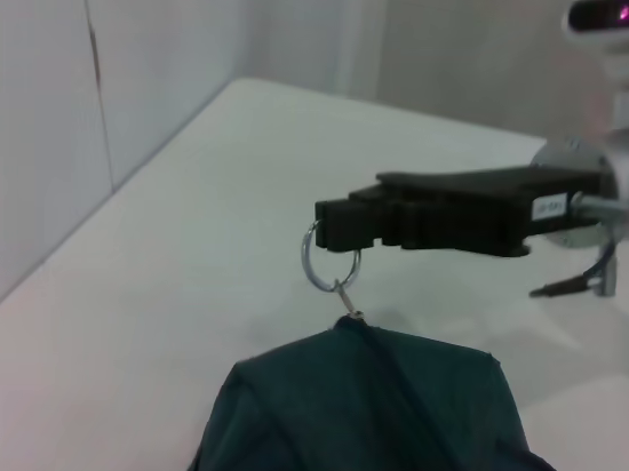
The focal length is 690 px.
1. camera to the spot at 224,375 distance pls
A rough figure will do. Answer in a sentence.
The camera sees the spot at 224,375 at a depth of 469 mm.
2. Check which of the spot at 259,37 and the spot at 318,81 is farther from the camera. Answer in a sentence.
Between the spot at 259,37 and the spot at 318,81, the greater distance from the camera belongs to the spot at 318,81.
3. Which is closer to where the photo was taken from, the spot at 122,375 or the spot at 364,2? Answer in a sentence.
In the comparison between the spot at 122,375 and the spot at 364,2, the closer to the camera is the spot at 122,375.
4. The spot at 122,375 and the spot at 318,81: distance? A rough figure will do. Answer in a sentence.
In the real scene, the spot at 122,375 and the spot at 318,81 are separated by 704 mm, point to point.
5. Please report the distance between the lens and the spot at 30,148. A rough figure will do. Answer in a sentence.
Along the camera's viewing axis, the spot at 30,148 is 476 mm out.
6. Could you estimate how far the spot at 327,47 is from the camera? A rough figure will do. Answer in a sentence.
The spot at 327,47 appears at a camera distance of 1063 mm.
